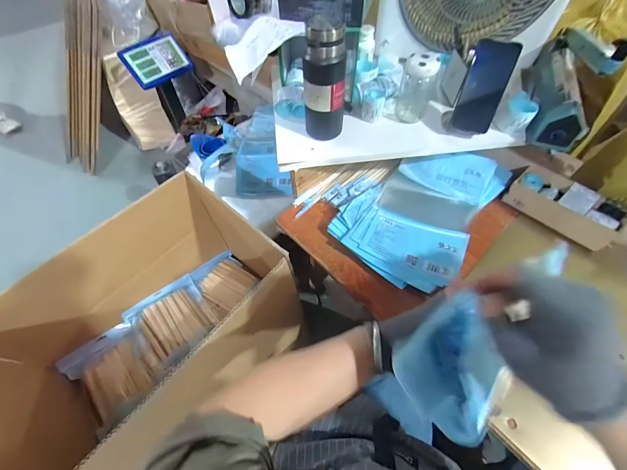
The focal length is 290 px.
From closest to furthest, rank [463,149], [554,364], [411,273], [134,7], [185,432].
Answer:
[554,364] → [185,432] → [411,273] → [463,149] → [134,7]

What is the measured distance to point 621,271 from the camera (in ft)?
2.009

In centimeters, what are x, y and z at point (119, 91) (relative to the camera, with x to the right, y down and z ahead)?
(-87.0, -64.5, 130.4)

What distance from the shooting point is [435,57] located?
559 millimetres

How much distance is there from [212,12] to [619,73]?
1251 millimetres

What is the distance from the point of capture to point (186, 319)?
0.778 meters

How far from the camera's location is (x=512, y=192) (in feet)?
2.178

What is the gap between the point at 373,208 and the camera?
65.6cm

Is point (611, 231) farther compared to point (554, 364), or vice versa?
point (611, 231)

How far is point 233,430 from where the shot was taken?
26.0 cm

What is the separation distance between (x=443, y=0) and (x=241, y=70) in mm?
467

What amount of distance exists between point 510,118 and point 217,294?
848 millimetres

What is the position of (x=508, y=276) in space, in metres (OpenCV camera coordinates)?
(0.142, 0.030, 0.212)

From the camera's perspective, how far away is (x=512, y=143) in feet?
2.100

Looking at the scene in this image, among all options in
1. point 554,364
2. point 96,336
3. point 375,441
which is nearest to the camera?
point 554,364

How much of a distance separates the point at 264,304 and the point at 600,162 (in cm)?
80.9

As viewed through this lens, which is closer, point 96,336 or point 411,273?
point 411,273

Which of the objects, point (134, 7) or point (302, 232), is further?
point (134, 7)

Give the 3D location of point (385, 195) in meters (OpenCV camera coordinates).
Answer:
(0.166, -0.092, 0.672)

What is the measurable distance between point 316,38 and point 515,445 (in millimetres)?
719

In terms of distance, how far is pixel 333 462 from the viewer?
0.385 m

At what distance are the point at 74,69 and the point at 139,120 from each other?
0.934ft

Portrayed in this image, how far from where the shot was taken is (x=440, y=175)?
2.247 feet
